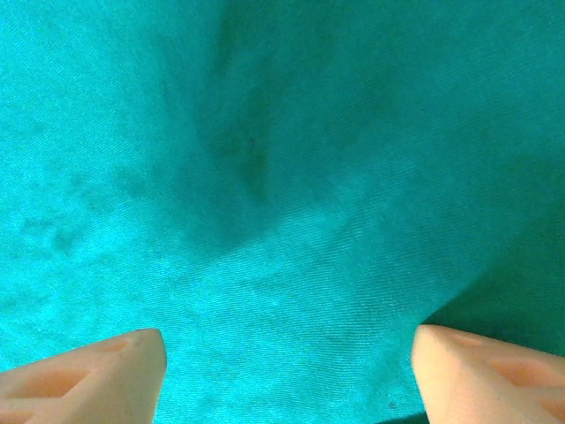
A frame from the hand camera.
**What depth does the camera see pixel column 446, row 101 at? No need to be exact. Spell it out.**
seven centimetres

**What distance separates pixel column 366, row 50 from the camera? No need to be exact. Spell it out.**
eight centimetres

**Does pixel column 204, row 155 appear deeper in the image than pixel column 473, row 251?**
yes

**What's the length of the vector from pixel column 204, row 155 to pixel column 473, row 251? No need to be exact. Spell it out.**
eight centimetres

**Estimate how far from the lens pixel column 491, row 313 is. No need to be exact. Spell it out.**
eight centimetres

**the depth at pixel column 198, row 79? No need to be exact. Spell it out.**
ten centimetres

